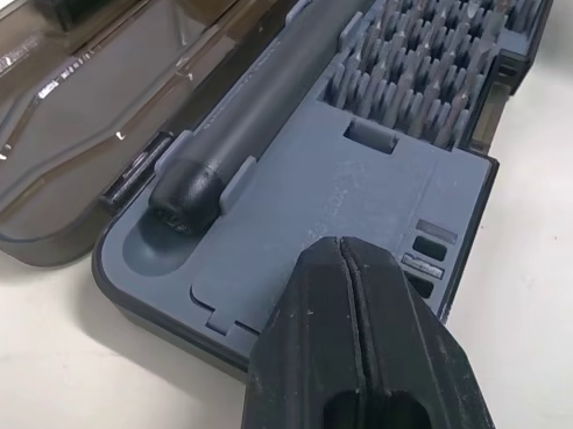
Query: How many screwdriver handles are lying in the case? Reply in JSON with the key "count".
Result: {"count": 1}
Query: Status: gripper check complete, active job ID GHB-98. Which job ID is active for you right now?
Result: The active job ID is GHB-98.
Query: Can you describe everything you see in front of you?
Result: An open tool case with a blue-grey tray holds a dark cylindrical driver and rows of small metal bits. Its see-through brownish lid is folded open to the left. My black gripper fingers reach in from the bottom of the view, in front of the tray.
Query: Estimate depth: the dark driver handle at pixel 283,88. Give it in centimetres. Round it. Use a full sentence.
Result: The z-distance from the camera to the dark driver handle at pixel 283,88 is 13 centimeters.
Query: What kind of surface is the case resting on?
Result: It is resting on a plain white or off-white surface.
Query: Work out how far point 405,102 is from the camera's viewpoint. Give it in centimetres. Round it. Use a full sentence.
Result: The range from the camera to point 405,102 is 13 centimeters.
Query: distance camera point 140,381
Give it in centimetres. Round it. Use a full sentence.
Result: Point 140,381 lies at roughly 11 centimeters from the camera.
